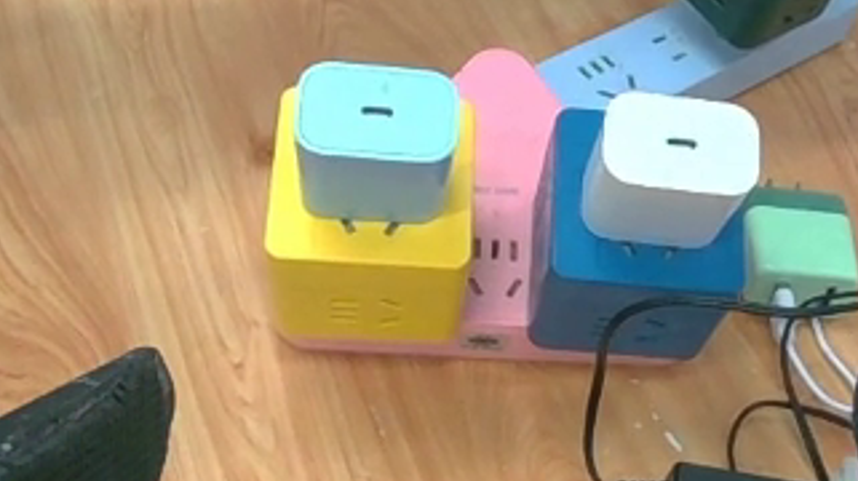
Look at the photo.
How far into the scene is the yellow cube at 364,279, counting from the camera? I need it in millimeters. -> 337
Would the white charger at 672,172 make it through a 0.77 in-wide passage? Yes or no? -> No.
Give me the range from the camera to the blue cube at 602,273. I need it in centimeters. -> 33.7
